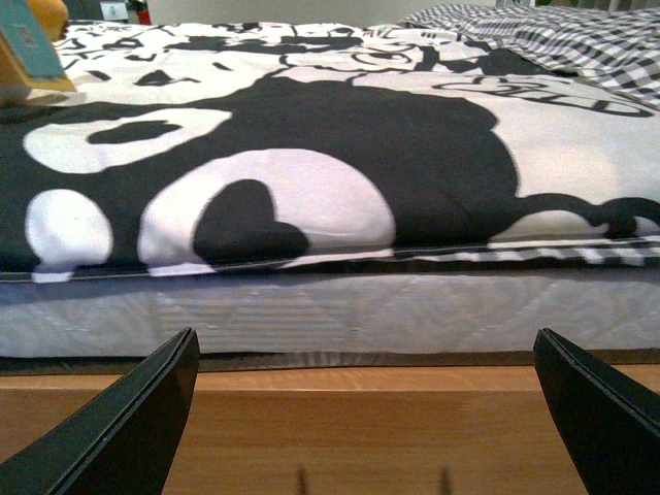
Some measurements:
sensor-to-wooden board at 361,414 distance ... 22.7 centimetres
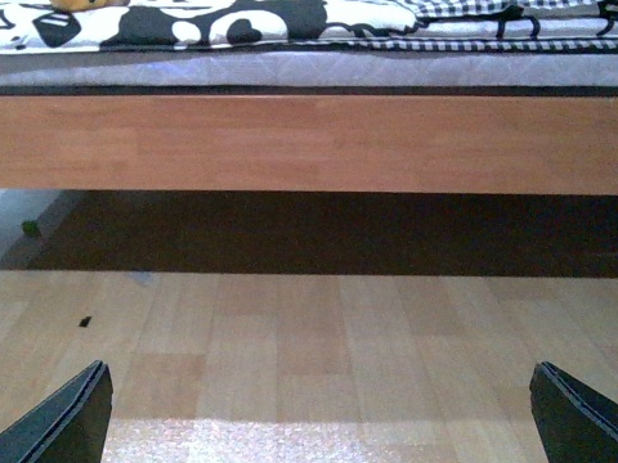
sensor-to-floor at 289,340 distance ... 93.1 centimetres
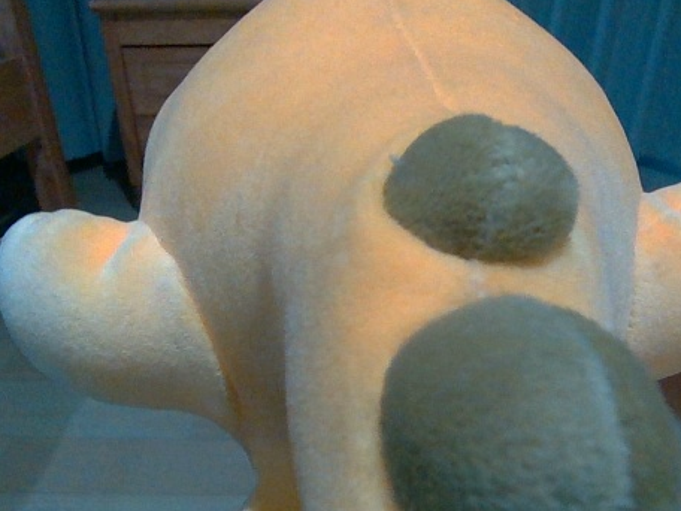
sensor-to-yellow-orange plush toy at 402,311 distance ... 6.4 centimetres
